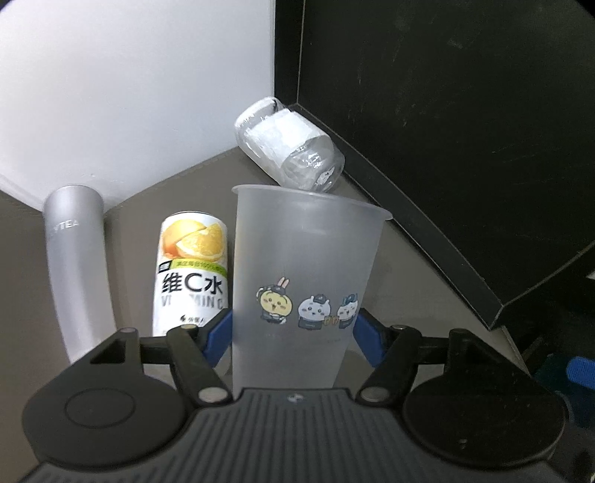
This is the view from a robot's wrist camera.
Prompt: Checking: how far is the orange-print drink can from my camera right now? Report lengths in cm.
Response: 19.2

Prompt: Where in the image do you see a frosted translucent cup, and how far from the camera (in cm)?
Response: (305, 286), 10.9 centimeters

Prompt: What distance is the point at (403, 87) from the camera at? Report lengths in cm.
Response: 19.6

Prompt: In this picture, how far from the camera is the black panel near (465, 149)? Report lengths in cm.
Response: 18.0

Prompt: Where in the image do you see a silver tumbler, and how far from the camera (in cm)?
Response: (78, 268), 20.9 centimeters

Prompt: Looking at this photo, is the point at (225, 427) farther from the camera than the point at (523, 220)? True or false?
Response: False

